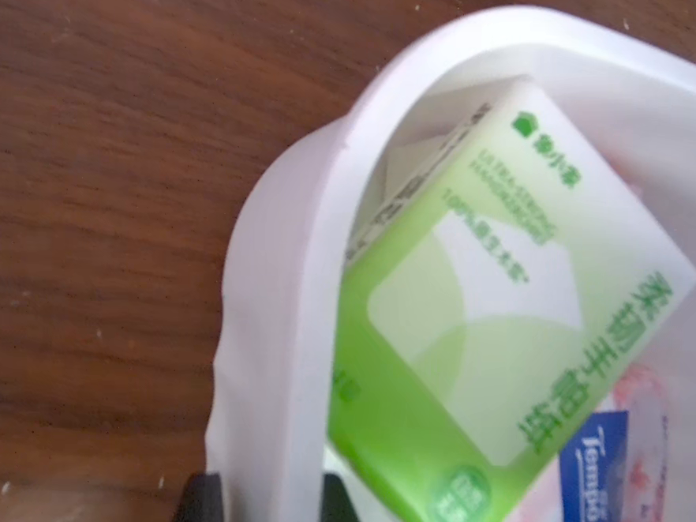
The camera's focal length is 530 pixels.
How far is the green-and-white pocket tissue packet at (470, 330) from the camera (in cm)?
9.4
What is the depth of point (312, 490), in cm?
7.2
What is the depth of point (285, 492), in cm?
7.0
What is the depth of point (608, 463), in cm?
14.4
